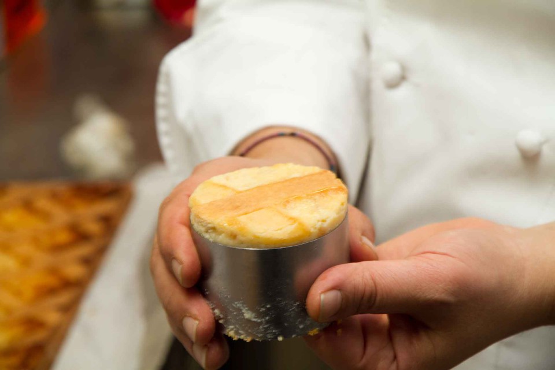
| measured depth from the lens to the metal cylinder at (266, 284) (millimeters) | 380 |
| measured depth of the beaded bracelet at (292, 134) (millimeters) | 567 |
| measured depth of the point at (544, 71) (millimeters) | 517 |
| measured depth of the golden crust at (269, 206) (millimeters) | 393 |
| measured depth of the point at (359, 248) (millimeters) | 433 |
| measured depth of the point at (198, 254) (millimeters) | 405 |
